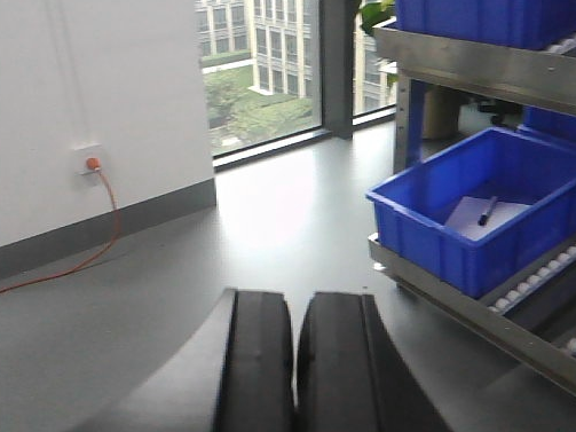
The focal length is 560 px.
Range to the surface at (321, 12)? Answer in meters. Leave out the unit.
=> 2.65
Range to the surface at (93, 78)? Answer in meters. Leave out the unit.
=> 1.80
Range to the surface at (514, 300)? Answer in meters. Leave out the unit.
=> 1.24
Range to the surface at (202, 67)? Answer in meters. Leave out the unit.
=> 2.13
Range to the surface at (426, 59)? Answer in meters. Leave out the unit.
=> 1.14
Range to the surface at (154, 425)? Answer in meters. Leave out the unit.
=> 0.07
